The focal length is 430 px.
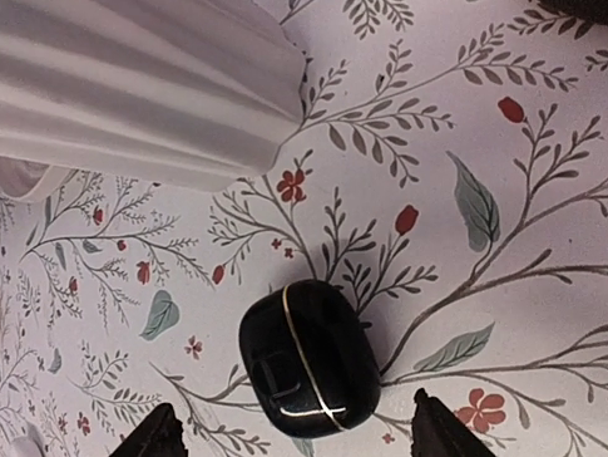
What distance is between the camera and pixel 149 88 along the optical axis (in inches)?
4.08

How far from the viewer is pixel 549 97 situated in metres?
0.12

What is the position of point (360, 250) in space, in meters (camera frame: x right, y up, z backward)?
(0.019, -0.008, -0.147)

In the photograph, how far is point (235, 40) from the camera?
0.12m

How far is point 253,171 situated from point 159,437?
0.11 metres

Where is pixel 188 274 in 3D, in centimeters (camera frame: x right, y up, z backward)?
(-5.2, -2.1, -18.9)

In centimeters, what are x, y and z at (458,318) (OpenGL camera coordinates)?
(4.9, -2.9, -12.9)

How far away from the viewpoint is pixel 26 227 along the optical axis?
29.0 centimetres

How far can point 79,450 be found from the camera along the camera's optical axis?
0.24m

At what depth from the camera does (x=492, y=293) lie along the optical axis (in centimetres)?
12.3

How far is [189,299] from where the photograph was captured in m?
0.19

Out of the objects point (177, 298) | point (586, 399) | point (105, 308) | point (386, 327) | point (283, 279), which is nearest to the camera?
point (586, 399)

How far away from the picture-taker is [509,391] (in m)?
0.12

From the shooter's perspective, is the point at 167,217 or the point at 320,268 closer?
the point at 320,268

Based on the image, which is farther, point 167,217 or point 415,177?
point 167,217

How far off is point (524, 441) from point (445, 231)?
74 mm

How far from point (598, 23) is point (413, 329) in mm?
119

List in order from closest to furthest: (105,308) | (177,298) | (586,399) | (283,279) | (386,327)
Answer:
1. (586,399)
2. (386,327)
3. (283,279)
4. (177,298)
5. (105,308)

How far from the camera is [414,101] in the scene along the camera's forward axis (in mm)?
139

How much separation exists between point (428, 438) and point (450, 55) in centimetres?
11.8

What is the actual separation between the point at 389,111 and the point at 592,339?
10.1cm

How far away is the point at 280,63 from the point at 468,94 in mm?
67
